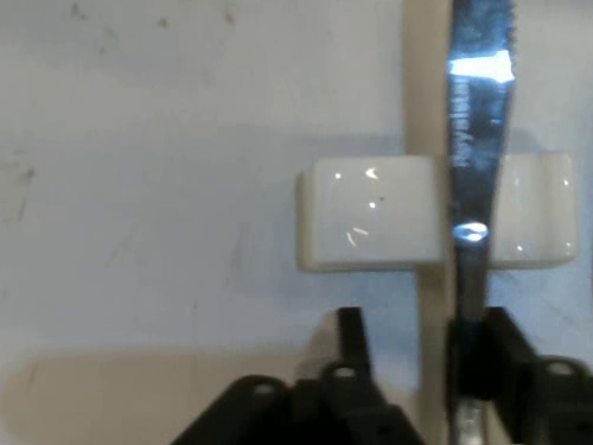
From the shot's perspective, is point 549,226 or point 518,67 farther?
point 518,67

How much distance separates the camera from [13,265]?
0.709ft

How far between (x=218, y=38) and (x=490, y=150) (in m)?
0.091

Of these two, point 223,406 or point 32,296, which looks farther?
point 32,296

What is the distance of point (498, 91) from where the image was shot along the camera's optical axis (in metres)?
0.194

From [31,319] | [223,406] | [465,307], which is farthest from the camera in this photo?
[31,319]

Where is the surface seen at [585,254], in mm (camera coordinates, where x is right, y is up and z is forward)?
(85, -9, 213)

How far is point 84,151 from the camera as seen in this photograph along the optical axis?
0.221 meters

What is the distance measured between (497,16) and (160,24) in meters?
0.102

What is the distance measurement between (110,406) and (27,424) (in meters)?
0.024

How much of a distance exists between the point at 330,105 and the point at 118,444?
0.389 feet

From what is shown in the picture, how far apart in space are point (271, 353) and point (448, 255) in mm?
59

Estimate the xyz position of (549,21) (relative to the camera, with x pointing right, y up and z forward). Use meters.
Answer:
(0.077, 0.062, 0.222)

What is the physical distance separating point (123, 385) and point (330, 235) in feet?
0.246

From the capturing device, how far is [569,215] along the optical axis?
0.652 ft

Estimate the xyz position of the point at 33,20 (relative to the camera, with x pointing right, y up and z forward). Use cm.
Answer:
(-8.3, 6.3, 22.7)

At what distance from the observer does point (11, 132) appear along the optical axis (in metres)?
0.222

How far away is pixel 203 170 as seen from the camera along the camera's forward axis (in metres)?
0.219

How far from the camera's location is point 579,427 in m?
0.110

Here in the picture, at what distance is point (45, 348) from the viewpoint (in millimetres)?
212

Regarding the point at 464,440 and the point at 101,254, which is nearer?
the point at 464,440

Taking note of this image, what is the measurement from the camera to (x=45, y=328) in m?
0.213

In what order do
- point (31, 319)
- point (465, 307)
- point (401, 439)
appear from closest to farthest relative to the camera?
point (401, 439) → point (465, 307) → point (31, 319)
